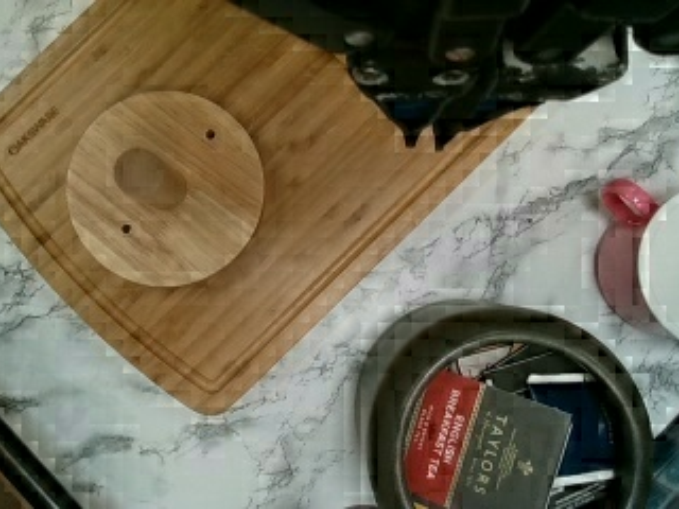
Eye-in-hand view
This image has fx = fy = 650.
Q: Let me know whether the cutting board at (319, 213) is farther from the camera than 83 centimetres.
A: nope
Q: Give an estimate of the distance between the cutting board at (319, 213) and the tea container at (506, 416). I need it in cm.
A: 20.5 centimetres
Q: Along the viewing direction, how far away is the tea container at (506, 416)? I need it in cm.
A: 37.3 centimetres
